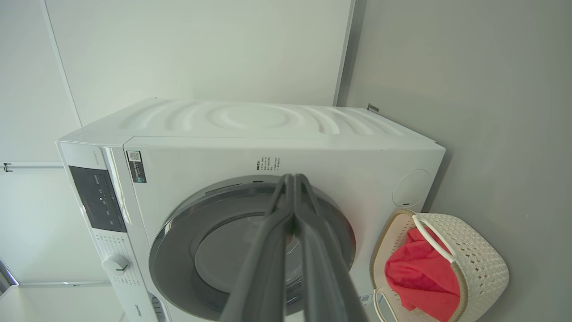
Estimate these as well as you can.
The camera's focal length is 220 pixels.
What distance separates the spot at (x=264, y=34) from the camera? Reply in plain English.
Depth: 70.8cm.
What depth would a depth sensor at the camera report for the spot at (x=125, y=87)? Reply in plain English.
73.2cm from the camera.
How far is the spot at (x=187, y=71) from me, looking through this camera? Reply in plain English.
74.5cm, roughly.
